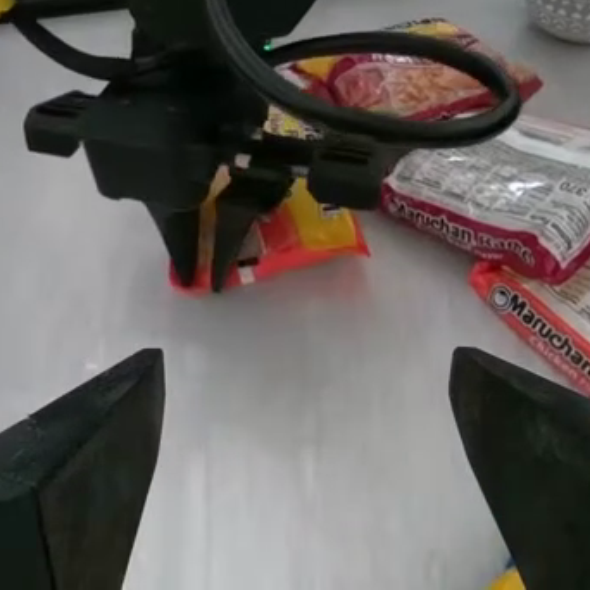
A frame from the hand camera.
left/right distance from the fingertips to the red-trimmed packet at [527, 195]
=> Right by 12.3 cm.
how far ahead along the gripper direction is the red-trimmed packet at [527, 195]
=> About 18.3 cm.
